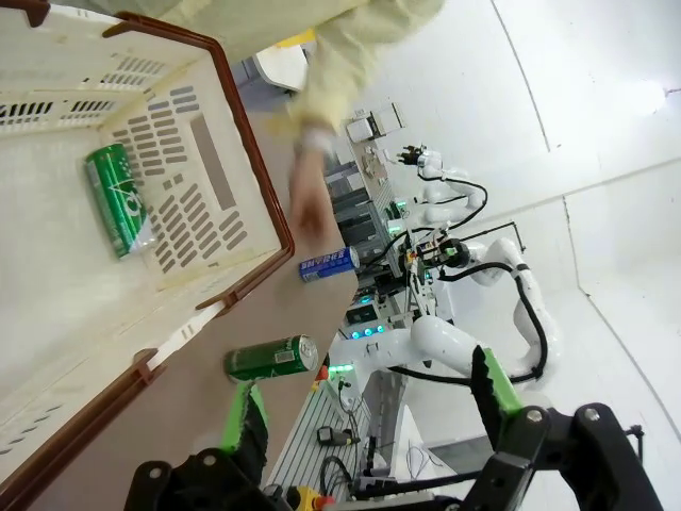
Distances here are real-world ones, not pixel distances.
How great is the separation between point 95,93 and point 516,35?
167.89 inches

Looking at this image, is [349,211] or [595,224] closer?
[349,211]

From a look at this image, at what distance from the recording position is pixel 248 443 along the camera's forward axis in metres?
0.11

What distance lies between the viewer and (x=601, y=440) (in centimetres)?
7.3

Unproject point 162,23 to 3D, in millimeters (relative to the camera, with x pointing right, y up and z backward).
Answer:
(-154, 205, -262)

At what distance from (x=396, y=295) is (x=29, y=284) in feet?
10.00

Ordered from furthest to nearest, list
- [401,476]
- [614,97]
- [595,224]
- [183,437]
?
[595,224]
[614,97]
[401,476]
[183,437]

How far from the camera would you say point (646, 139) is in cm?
320.3

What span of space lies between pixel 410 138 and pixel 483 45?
1.36m

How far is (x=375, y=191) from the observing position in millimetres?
2747

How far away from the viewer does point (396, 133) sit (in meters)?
4.16

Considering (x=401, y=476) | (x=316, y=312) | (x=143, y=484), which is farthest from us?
(x=401, y=476)

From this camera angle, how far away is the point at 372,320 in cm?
333.8

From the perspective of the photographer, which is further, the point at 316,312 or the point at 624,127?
the point at 624,127

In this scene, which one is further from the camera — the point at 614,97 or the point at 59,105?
the point at 614,97

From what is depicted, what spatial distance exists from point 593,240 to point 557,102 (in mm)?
1662

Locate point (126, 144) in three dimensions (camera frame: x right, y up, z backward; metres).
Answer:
(-0.265, 0.146, -0.409)

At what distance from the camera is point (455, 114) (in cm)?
388.3

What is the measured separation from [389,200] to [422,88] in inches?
64.31

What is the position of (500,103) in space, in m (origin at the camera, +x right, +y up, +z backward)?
(1.717, 1.707, -3.671)

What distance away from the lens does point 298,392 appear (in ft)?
2.35

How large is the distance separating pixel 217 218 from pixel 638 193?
4785 mm

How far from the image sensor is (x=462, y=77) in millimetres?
3679
